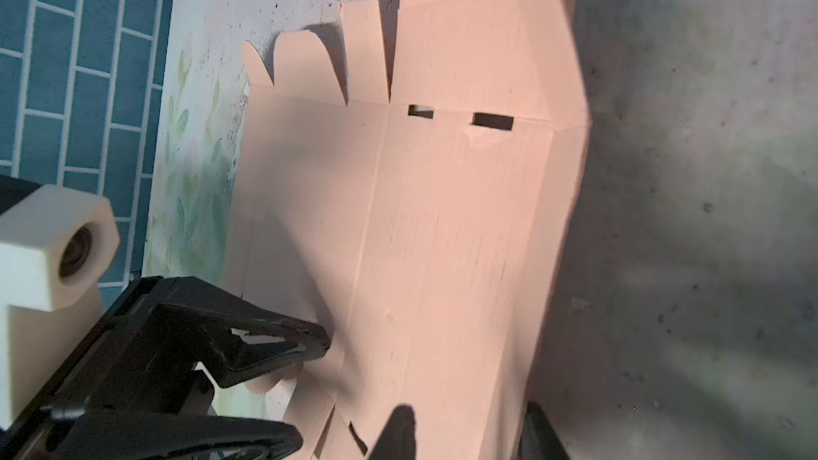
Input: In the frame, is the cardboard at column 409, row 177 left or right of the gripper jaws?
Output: left
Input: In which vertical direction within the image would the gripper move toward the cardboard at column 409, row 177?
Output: up
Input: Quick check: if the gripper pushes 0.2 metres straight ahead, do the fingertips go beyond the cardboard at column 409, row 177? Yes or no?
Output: yes
